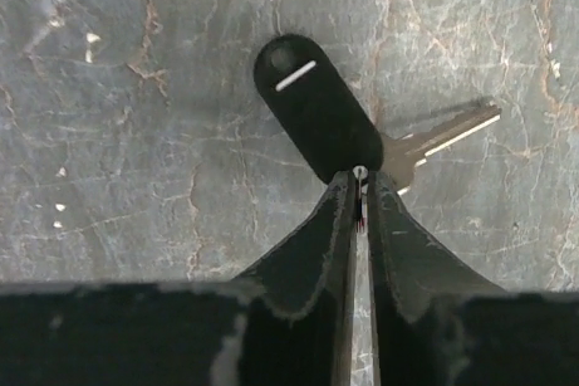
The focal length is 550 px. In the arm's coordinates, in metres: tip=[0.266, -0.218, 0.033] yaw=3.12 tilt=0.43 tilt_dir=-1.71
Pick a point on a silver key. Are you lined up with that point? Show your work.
Silver key: pixel (408, 150)
Going straight down, the gripper lands at: (357, 148)
Error right in the picture ≈ 0.016 m
Error up in the picture ≈ -0.005 m
Picture right, in the arm's axes = (cos(yaw), sin(yaw)) = (cos(3.12), sin(3.12)) = (-1.000, 0.022)
Picture up, in the arm's axes = (-sin(yaw), cos(yaw)) = (-0.022, -1.000)
Move = error right · picture right + error up · picture up = 0.016 · (-1.000, 0.022) + (-0.005) · (-0.022, -1.000) = (-0.016, 0.005) m
Goal = tip + move = (0.266, -0.218) + (-0.016, 0.005) = (0.250, -0.213) m
Length of the move = √((-0.016)² + 0.005²) = 0.017 m
Lined up (within 0.02 m)? 0.017 < 0.02, so yes
